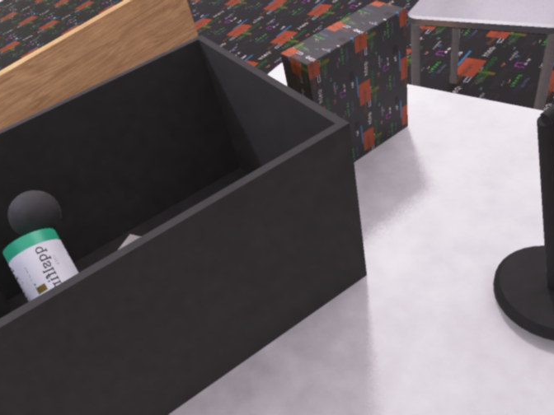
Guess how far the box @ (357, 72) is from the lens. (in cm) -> ~63.2 centimetres
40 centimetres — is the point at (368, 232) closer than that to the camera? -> no
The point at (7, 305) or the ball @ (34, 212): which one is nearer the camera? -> the ball @ (34, 212)
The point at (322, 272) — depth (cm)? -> ~51.8 centimetres
